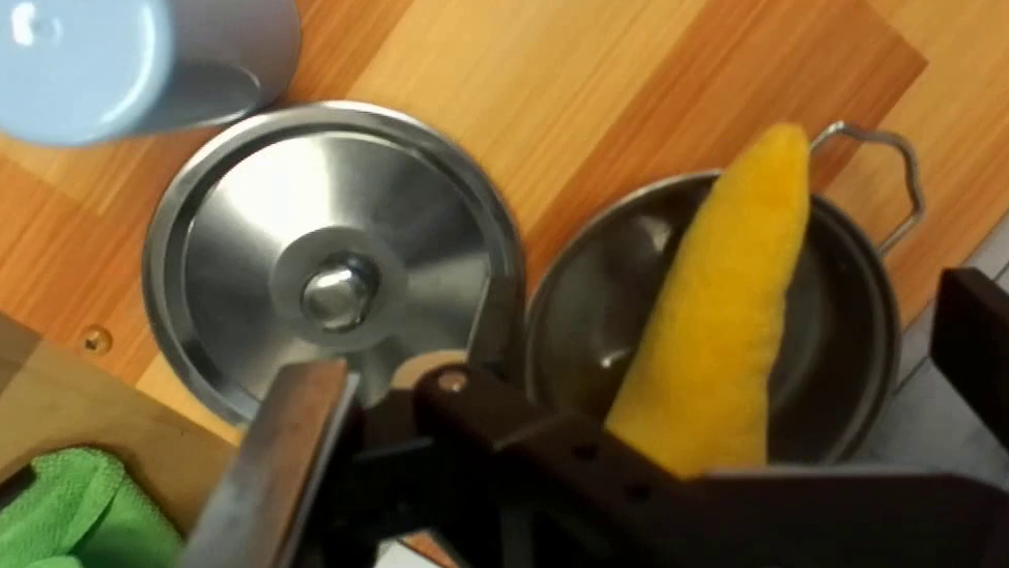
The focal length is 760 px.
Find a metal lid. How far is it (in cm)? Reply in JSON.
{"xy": [335, 248], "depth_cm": 20.2}
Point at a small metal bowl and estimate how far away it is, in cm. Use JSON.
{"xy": [832, 379], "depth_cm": 22.0}
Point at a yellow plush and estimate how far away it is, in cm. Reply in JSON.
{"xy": [689, 414], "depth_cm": 17.9}
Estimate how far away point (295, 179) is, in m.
0.197
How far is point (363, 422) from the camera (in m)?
0.111
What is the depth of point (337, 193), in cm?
19.9
